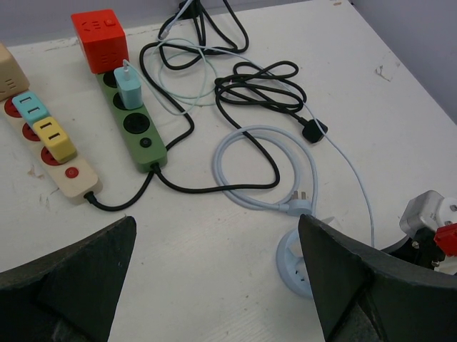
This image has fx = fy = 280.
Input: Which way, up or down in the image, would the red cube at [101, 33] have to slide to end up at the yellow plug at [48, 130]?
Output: down
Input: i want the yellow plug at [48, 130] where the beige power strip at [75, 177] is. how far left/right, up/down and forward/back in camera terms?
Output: right: 0.014 metres, down: 0.056 metres, forward: 0.031 metres
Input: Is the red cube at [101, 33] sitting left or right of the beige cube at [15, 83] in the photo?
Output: right
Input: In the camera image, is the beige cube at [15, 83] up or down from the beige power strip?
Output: up
